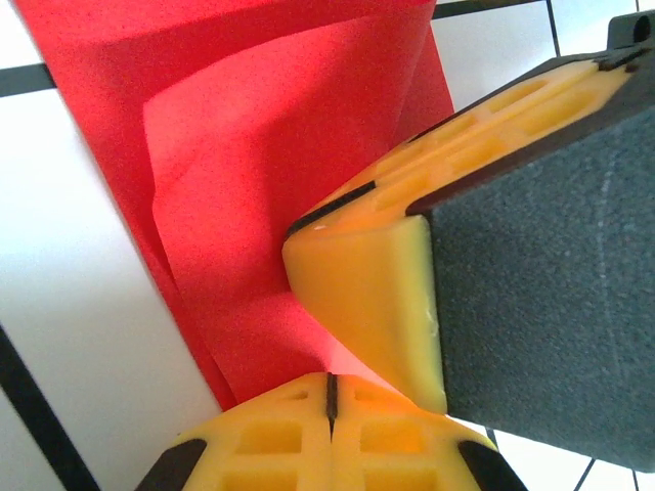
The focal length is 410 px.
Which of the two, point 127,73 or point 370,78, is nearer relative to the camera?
point 127,73

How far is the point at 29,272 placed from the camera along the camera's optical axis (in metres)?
0.063

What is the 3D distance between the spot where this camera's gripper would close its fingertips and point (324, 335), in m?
0.014

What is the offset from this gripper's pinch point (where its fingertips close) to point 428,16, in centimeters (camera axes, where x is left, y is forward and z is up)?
(-2.8, 2.0, 10.0)

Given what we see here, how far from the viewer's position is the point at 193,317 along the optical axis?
0.256ft

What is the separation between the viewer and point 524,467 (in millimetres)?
150

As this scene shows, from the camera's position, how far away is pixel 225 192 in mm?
82

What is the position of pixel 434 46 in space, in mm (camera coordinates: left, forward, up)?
(-32, 117, 58)

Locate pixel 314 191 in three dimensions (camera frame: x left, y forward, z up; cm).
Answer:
(0.3, 9.4, 1.3)

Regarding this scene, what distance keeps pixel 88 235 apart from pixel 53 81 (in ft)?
0.083

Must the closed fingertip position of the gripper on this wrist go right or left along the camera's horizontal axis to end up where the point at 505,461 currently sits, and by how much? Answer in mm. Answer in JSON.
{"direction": "right", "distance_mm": 25}

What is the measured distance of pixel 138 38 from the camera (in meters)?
0.071

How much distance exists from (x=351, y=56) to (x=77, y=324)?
0.083 meters

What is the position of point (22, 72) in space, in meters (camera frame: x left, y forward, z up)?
(0.047, 0.062, 0.027)

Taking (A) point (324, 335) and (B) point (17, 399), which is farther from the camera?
(A) point (324, 335)

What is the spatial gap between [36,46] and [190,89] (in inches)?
0.96

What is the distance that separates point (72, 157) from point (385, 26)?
0.081 meters

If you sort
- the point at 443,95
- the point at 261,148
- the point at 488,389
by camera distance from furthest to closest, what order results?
the point at 443,95, the point at 261,148, the point at 488,389

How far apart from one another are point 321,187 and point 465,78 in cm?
6.8

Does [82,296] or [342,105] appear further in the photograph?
[342,105]

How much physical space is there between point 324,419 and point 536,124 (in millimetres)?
58

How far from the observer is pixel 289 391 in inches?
3.19

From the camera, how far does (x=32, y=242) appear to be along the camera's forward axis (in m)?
0.063

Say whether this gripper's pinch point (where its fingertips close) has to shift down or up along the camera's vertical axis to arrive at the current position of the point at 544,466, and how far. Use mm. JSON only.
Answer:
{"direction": "down", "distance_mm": 53}

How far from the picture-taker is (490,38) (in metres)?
0.135

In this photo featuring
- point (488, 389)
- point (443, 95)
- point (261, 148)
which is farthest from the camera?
point (443, 95)

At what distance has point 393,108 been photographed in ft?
0.353
